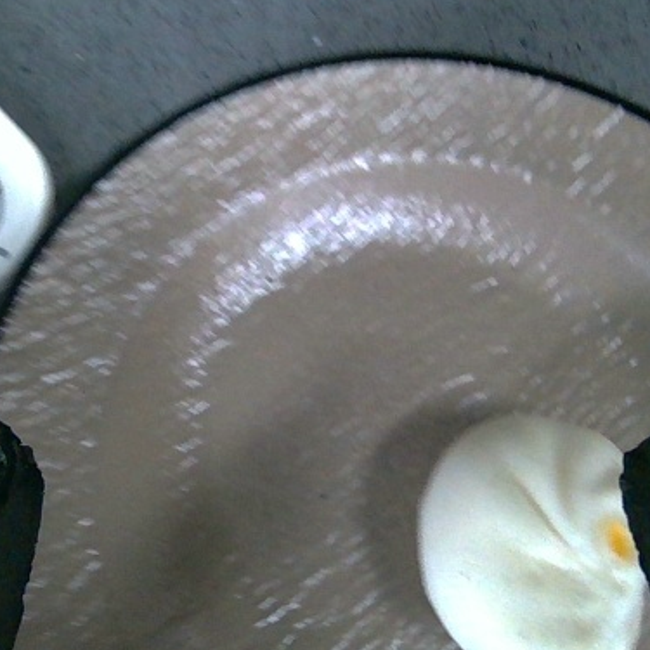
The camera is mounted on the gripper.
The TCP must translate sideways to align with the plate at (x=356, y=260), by 17 millimeters right.
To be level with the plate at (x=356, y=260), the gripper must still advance 101 millimeters.
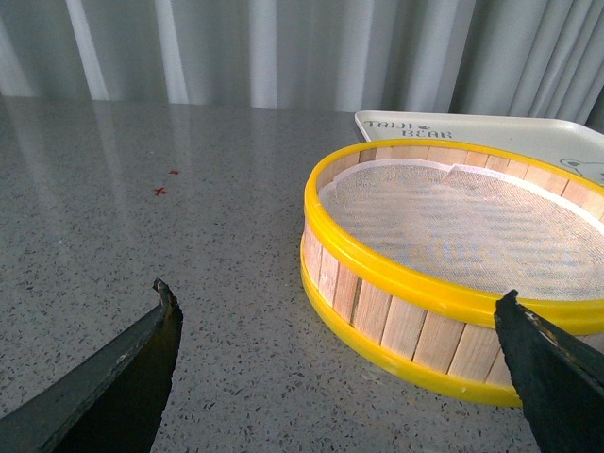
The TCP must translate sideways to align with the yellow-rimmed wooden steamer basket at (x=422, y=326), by 51 millimeters right.
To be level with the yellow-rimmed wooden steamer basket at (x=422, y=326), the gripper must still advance 60 millimeters.
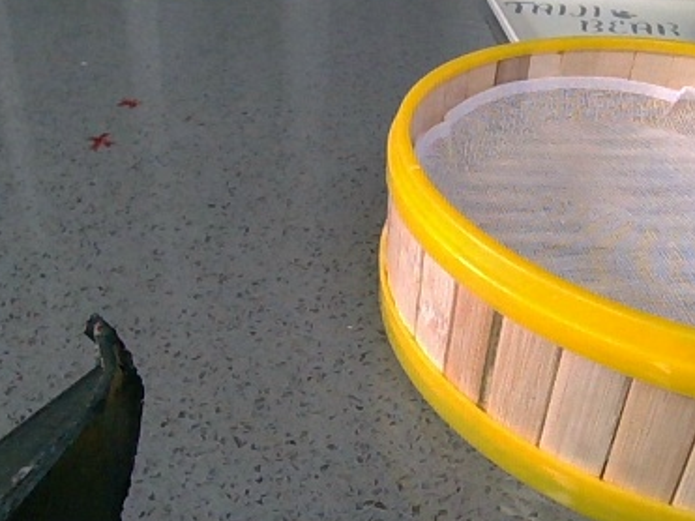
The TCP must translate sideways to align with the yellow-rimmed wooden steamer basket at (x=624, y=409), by 52 millimeters right.
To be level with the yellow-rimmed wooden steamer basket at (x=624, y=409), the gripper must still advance 59 millimeters.
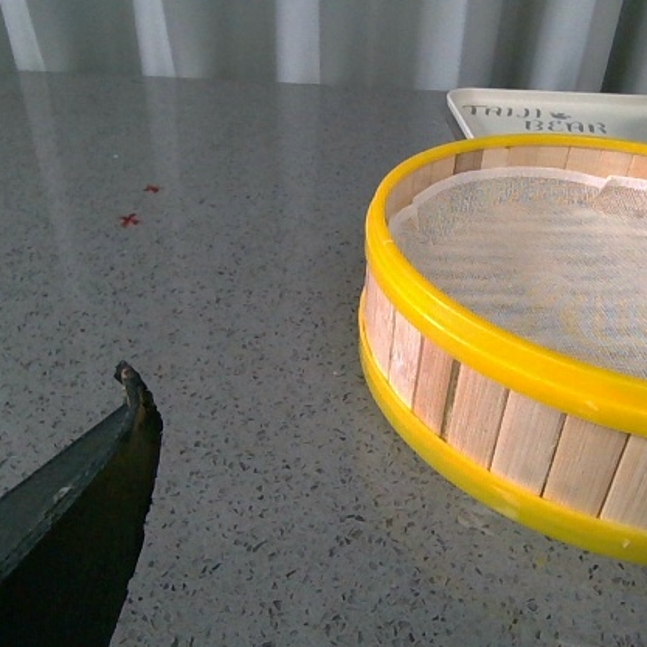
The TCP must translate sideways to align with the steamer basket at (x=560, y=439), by 52 millimeters right.
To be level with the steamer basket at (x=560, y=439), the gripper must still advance 61 millimeters.
